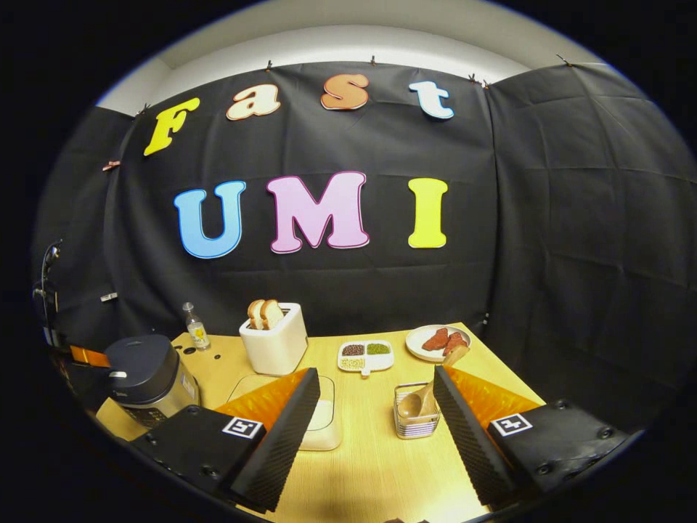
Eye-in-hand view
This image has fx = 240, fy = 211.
Given the spot at (245, 317) and the spot at (356, 440), the farther one from the lens is the spot at (245, 317).
The spot at (451, 169) and the spot at (226, 176) are 88 centimetres apart.
The camera is separated from the spot at (531, 157) by 65 centimetres.
The spot at (356, 440) and the spot at (355, 342) are 40 centimetres apart.
In camera coordinates, the spot at (226, 176) has a depth of 73 centimetres.
Measured point to point, the spot at (531, 157) and the spot at (245, 317) are 138 centimetres apart.
